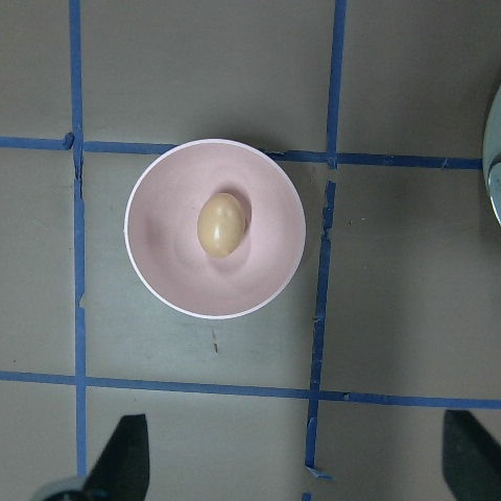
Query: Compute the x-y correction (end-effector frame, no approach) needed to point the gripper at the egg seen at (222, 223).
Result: Left by 4.0 centimetres / up by 5.4 centimetres.
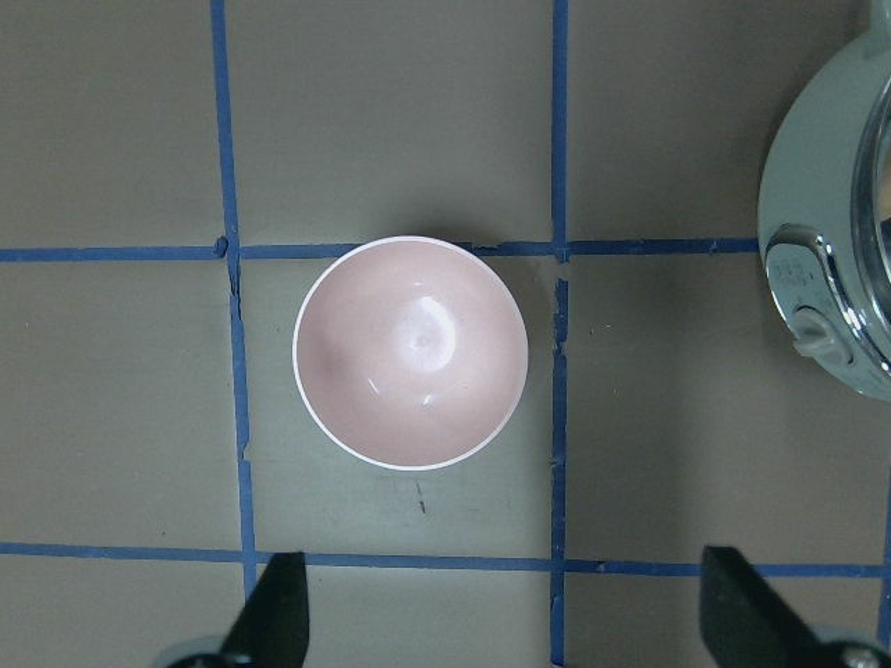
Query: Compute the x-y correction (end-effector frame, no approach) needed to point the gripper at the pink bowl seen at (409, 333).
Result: Left by 4.1 centimetres / up by 2.7 centimetres.
